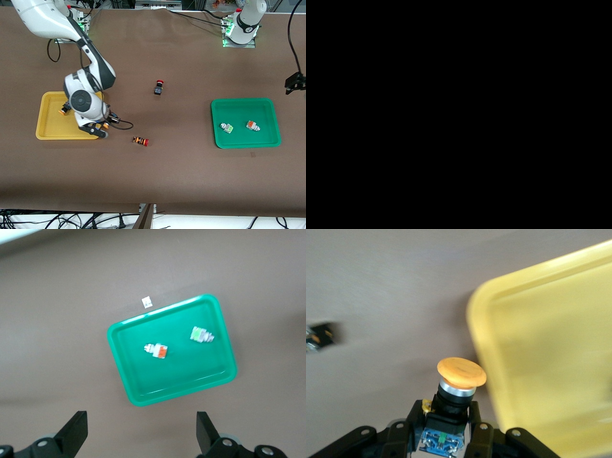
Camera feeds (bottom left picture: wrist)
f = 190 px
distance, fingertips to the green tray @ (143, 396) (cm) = 43.1
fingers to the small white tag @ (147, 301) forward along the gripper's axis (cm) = 40.5
